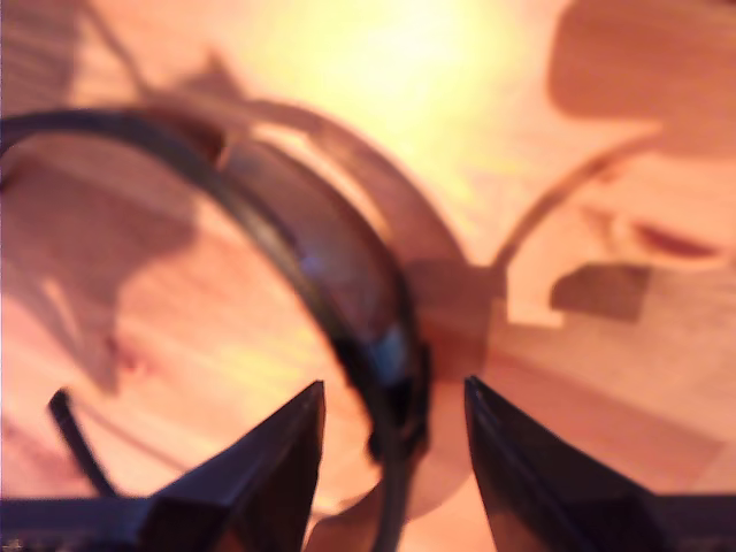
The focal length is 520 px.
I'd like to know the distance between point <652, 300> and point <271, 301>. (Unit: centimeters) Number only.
10
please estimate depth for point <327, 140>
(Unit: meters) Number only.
0.13
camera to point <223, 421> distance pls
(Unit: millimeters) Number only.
189
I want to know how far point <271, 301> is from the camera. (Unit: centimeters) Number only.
16
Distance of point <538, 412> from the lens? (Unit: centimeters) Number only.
14
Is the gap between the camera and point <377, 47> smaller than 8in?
Yes
